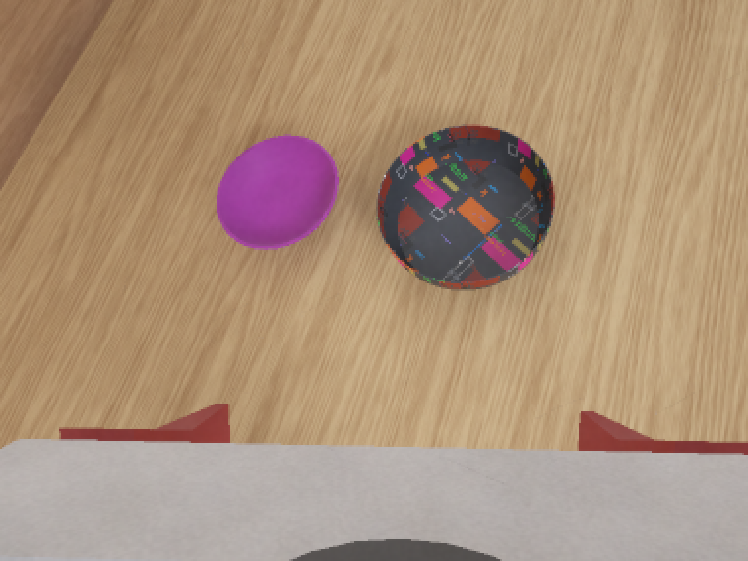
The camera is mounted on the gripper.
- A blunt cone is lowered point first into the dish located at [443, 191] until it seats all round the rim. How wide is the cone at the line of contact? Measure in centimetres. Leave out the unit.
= 13.6
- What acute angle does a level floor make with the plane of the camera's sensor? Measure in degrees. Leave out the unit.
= 25
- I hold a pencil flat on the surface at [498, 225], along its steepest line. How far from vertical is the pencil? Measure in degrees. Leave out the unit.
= 90
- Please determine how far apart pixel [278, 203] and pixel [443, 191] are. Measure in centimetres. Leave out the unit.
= 15.2
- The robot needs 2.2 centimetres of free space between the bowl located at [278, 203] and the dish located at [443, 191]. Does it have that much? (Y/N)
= Y
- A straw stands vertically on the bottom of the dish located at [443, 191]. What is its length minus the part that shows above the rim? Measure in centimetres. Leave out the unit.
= 3.7
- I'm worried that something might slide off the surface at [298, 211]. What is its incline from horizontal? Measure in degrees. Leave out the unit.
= 1
